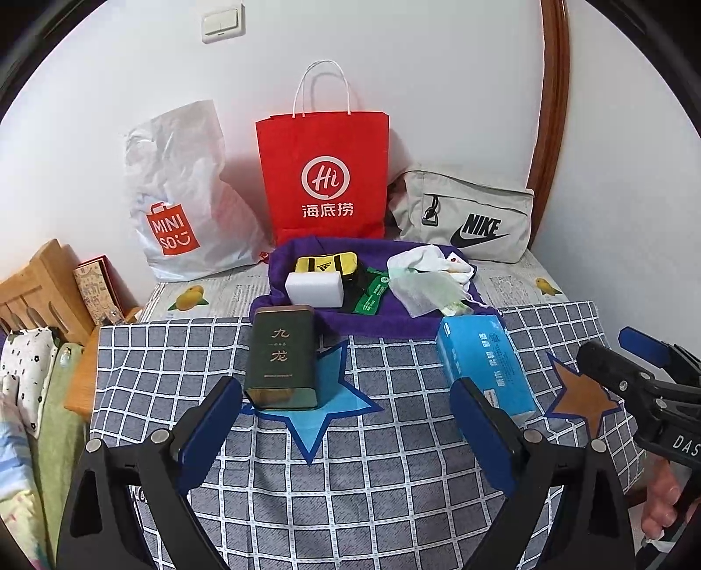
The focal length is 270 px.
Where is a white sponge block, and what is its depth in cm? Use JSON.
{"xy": [320, 290], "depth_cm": 39.4}
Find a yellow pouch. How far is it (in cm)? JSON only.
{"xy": [341, 262], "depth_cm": 46.8}
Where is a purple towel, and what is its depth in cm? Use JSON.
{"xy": [393, 321], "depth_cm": 36.6}
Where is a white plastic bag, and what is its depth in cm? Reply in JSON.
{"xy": [196, 228], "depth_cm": 38.3}
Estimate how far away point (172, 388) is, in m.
0.312
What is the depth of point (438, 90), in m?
0.433
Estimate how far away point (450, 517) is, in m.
0.207
